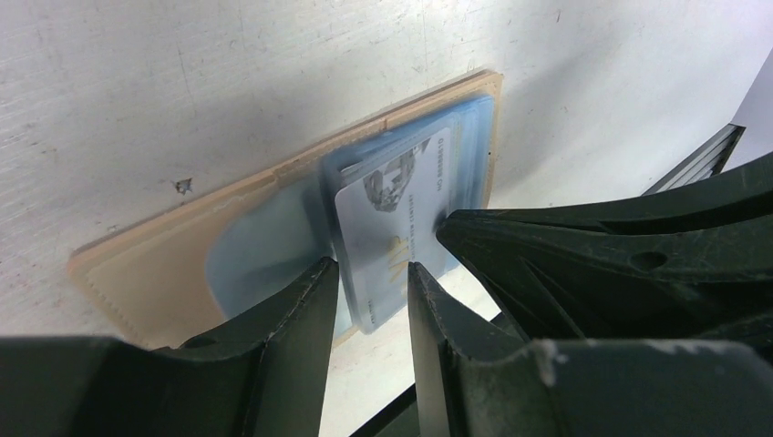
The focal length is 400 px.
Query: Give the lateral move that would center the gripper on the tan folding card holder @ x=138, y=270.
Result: left by 66 millimetres
